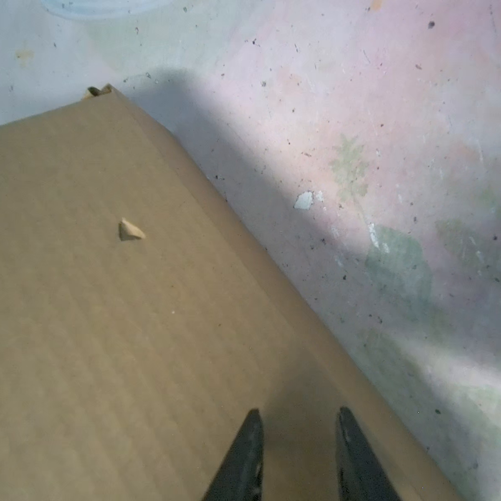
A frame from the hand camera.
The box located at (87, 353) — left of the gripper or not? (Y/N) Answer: Y
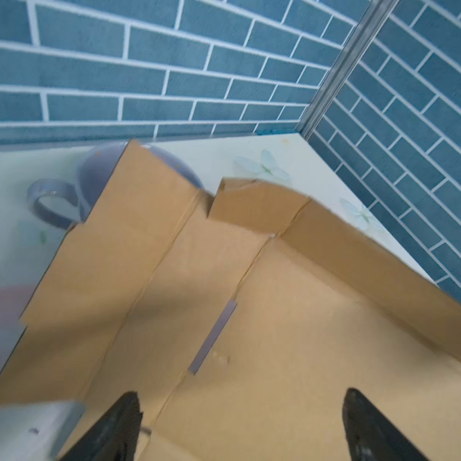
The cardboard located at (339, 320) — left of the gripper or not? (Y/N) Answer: N
